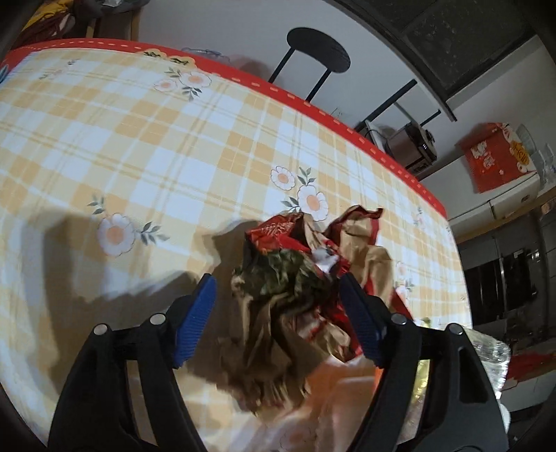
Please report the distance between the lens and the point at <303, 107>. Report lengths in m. Roughly 0.275 m.
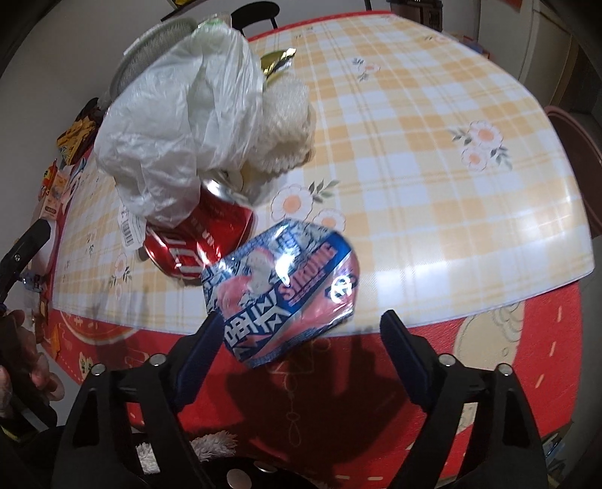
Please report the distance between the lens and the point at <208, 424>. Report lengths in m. Roughly 0.167 m.
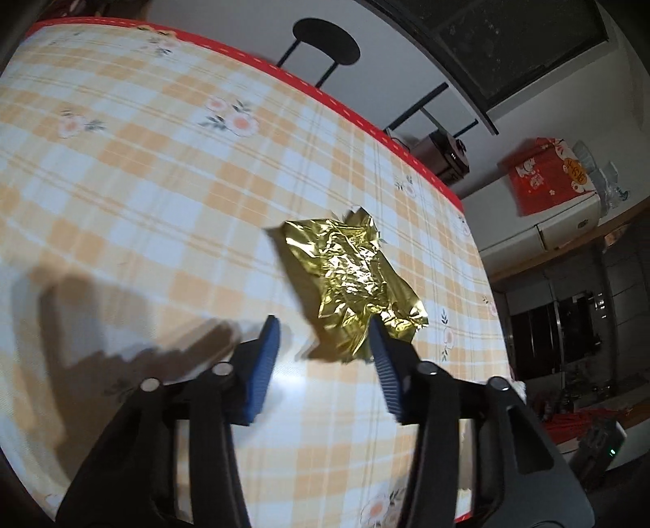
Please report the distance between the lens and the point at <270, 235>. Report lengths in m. Roughly 0.193 m.
